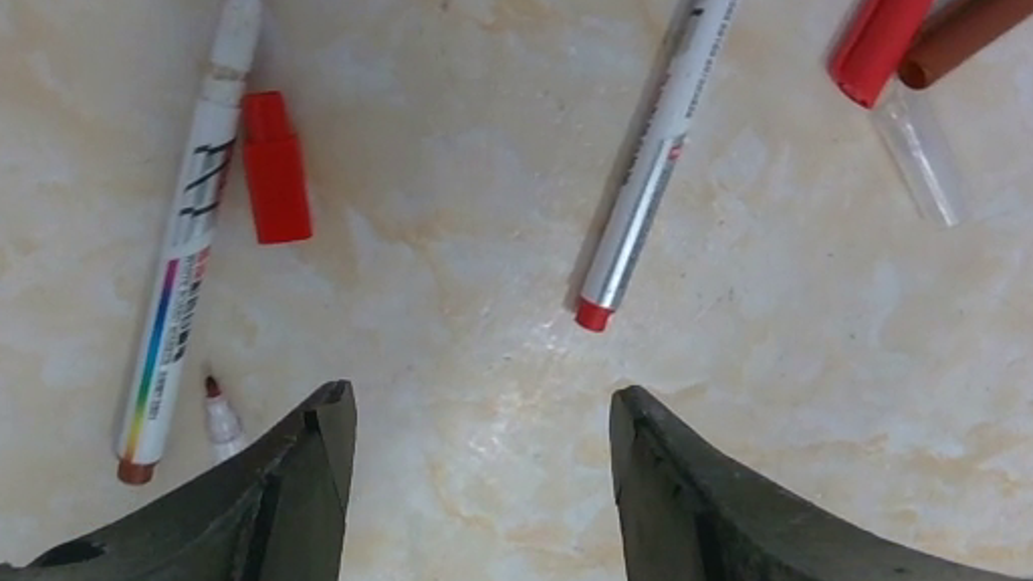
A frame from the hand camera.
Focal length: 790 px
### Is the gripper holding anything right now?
No, the jaws are open with nothing between them.

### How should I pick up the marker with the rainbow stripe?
Close the fingers across the middle of its barrel, lined up with its long axis, and squeeze gently so it doesn't roll.

### For my lab report, what is the width of the red cap seen at (277, 168)? (Unit: centimeters) Just the number.
1.3

### Estimate the camera's range to the red cap seen at (277, 168). (Unit: centimeters) Just the number.
17.9

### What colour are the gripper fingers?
Dark grey or black

